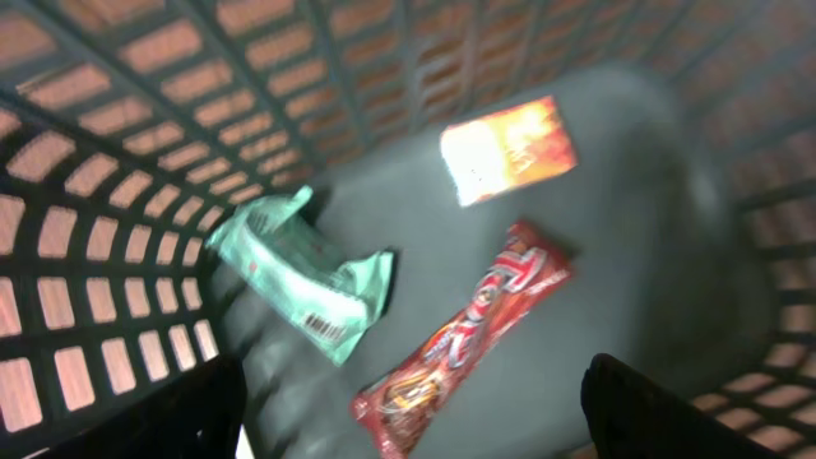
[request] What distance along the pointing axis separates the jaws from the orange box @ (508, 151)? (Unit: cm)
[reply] Around 19.2 centimeters.
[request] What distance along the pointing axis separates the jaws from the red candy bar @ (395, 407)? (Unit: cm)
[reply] Around 11.1 centimeters.
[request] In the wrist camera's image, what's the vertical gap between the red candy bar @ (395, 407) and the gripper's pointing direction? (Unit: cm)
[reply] Down: 14.0 centimeters.
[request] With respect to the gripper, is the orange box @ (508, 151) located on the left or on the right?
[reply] Right.
